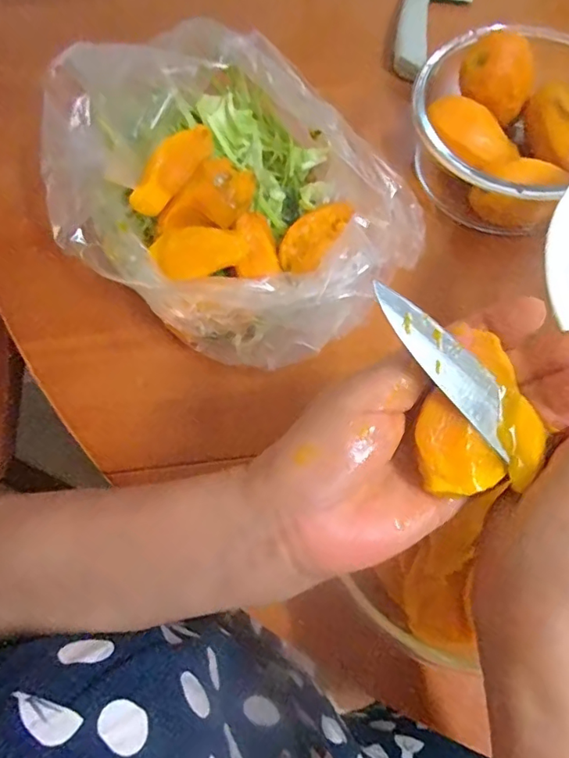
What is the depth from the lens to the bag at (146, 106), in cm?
37.3
